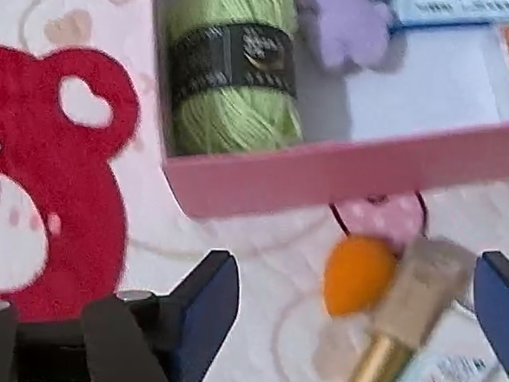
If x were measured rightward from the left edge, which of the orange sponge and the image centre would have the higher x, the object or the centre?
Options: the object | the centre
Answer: the object
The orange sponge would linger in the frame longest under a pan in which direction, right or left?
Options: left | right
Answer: right
